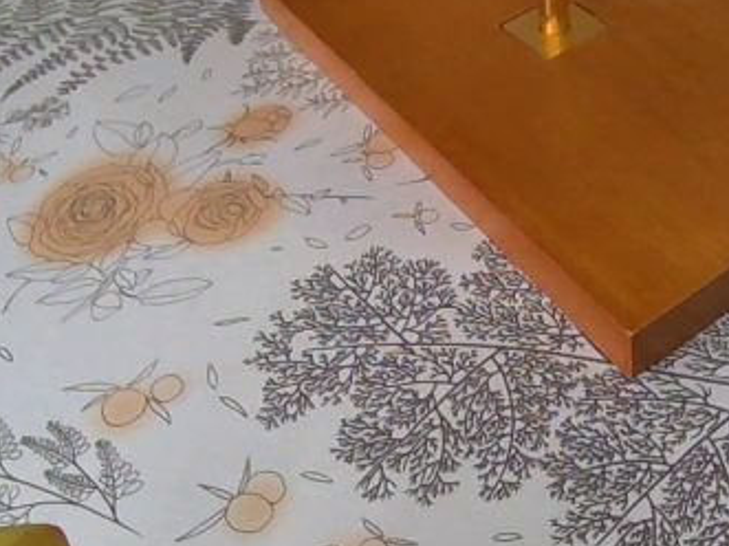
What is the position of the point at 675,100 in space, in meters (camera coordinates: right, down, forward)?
(0.086, -0.048, 0.229)

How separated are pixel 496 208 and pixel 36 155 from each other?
16.7 cm

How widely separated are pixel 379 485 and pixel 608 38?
0.489 ft

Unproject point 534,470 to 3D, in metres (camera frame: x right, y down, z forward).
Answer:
(0.037, 0.043, 0.188)

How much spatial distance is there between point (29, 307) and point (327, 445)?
4.07 inches

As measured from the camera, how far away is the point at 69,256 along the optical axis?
26.7cm

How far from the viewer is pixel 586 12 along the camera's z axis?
0.861 ft

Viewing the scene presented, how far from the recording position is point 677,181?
0.687ft

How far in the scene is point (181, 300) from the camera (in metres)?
0.245

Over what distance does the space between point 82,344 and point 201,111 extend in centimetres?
9.6

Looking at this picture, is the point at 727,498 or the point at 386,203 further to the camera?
the point at 386,203

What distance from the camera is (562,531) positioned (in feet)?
0.584

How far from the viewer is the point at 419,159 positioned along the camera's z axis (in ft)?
0.832

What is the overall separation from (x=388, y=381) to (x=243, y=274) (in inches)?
2.30

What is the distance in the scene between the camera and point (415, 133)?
0.246 metres

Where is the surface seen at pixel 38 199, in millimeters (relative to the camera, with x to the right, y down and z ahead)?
(-101, -24, 287)

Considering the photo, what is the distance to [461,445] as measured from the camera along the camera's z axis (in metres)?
0.196

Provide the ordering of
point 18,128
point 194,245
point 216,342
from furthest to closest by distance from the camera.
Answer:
point 18,128
point 194,245
point 216,342

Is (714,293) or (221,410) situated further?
(221,410)

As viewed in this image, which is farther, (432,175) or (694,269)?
(432,175)

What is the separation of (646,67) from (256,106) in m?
0.130

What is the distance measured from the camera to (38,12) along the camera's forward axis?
36.9 cm

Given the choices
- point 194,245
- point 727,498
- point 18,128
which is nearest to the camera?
point 727,498
